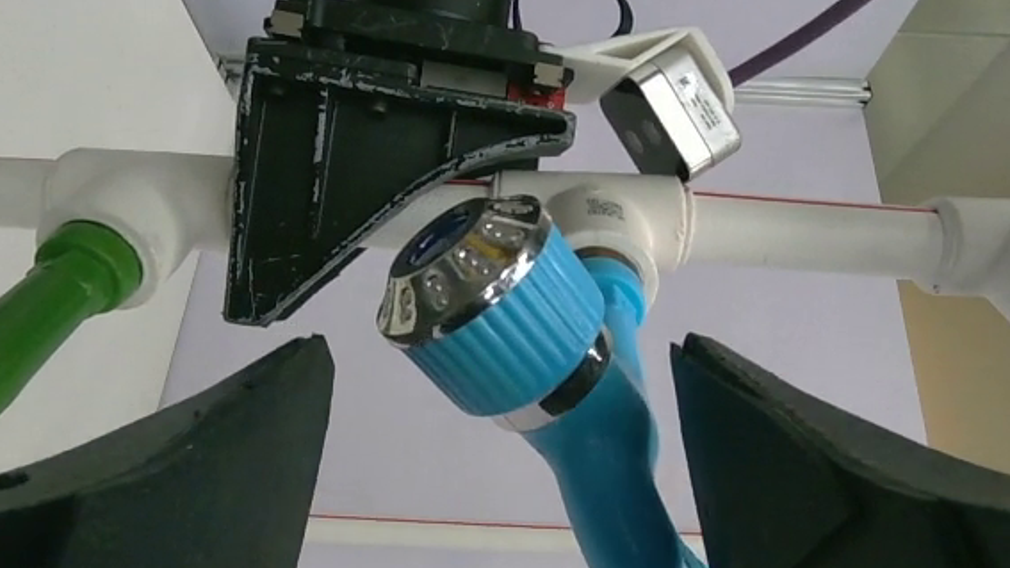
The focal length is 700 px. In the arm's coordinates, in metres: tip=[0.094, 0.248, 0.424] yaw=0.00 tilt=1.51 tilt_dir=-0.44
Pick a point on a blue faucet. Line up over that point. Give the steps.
Blue faucet: at (540, 355)
Spot straight below the gripper: left of the picture
Gap right in the picture ≈ -0.003 m
Gap up in the picture ≈ 0.023 m
Picture right, in the arm's axes = (cos(yaw), sin(yaw)) = (cos(0.00), sin(0.00)) = (1.000, 0.000)
Picture up, in the arm's axes = (-sin(yaw), cos(yaw)) = (0.000, 1.000)
Move = gap right × picture right + gap up × picture up = -0.003 × (1.000, 0.000) + 0.023 × (0.000, 1.000) = (-0.003, 0.023) m
Target = tip + move = (0.094, 0.248) + (-0.003, 0.023) = (0.091, 0.271) m
Distance to move = √((-0.003)² + 0.023²) = 0.023 m
Lined up before the move (within 0.02 m)? 0.023 ≥ 0.02, so no
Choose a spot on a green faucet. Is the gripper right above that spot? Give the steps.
Green faucet: at (6, 328)
Spot straight below the gripper: left of the picture
Gap right in the picture ≈ 0.000 m
Gap up in the picture ≈ -0.019 m
Picture right, in the arm's axes = (cos(yaw), sin(yaw)) = (cos(0.00), sin(0.00)) = (1.000, 0.000)
Picture up, in the arm's axes = (-sin(yaw), cos(yaw)) = (0.000, 1.000)
Move = gap right × picture right + gap up × picture up = 0.000 × (1.000, 0.000) + (-0.019) × (0.000, 1.000) = (0.000, -0.019) m
Target = tip + move = (0.094, 0.248) + (0.000, -0.019) = (0.094, 0.229) m
Distance to move = √(0.000² + (-0.019)²) = 0.019 m
Lined up (within 0.02 m)? 0.019 < 0.02, so yes
